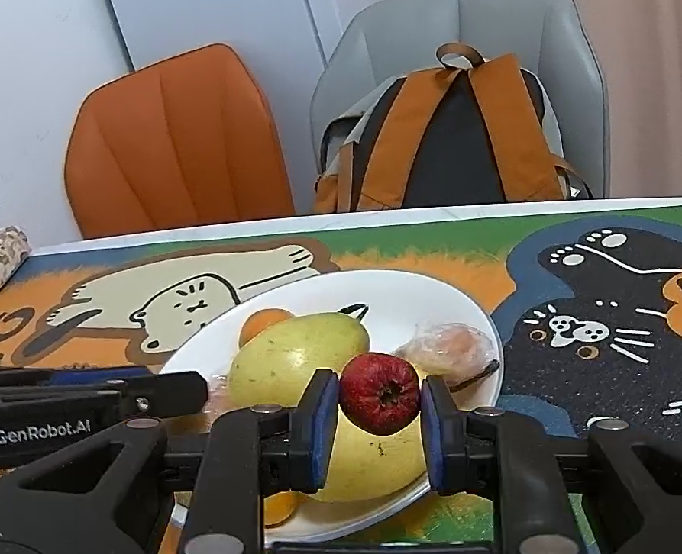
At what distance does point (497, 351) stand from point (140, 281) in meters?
0.409

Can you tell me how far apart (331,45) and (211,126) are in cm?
29.1

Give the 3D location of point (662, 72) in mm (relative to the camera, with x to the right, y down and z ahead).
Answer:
(822, -521, 1228)

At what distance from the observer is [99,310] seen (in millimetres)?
534

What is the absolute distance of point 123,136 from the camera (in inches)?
44.44

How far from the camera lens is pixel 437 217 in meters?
0.496

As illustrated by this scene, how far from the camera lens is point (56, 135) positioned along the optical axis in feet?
3.546

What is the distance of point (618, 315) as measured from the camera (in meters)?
0.319

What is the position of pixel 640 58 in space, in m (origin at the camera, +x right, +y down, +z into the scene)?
(0.759, -0.555, 1.231)

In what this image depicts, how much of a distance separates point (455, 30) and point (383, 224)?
0.468 meters

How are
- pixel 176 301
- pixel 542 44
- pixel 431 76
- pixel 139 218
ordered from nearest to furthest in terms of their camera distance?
pixel 176 301, pixel 542 44, pixel 431 76, pixel 139 218

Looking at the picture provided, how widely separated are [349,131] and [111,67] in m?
0.712

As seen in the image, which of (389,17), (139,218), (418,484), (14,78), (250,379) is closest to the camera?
(418,484)

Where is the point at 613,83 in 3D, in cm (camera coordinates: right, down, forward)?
(70.4, -50.0, 129.7)

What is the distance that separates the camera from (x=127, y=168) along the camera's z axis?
1.141m

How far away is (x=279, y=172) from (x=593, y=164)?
61.4 centimetres

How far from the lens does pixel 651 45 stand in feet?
3.947

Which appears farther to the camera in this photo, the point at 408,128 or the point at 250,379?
the point at 408,128

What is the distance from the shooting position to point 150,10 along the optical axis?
112.8cm

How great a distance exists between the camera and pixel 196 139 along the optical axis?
113.1cm

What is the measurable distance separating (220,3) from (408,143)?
0.621 m

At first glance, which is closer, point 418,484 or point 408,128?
point 418,484

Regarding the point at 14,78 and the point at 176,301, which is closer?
the point at 176,301
